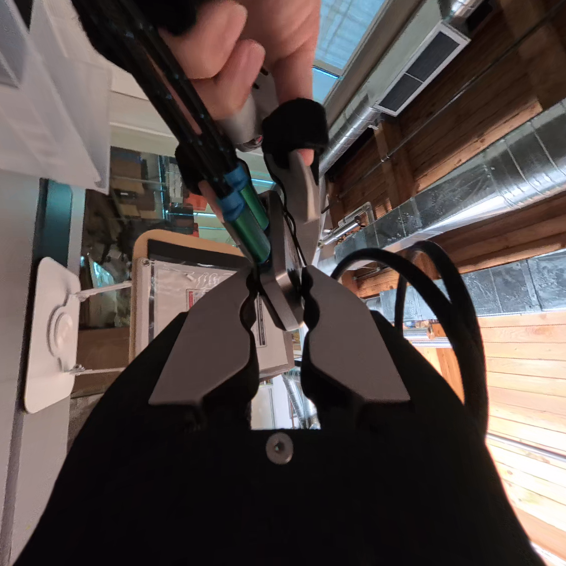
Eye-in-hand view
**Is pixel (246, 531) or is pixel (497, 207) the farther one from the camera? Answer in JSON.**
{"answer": "pixel (497, 207)"}

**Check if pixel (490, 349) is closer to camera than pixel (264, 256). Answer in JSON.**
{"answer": false}

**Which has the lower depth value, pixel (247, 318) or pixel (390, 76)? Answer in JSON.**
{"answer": "pixel (247, 318)"}

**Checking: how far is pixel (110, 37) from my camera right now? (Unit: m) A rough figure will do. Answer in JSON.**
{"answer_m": 0.07}

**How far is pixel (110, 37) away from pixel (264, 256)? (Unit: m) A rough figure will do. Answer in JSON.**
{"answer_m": 0.09}

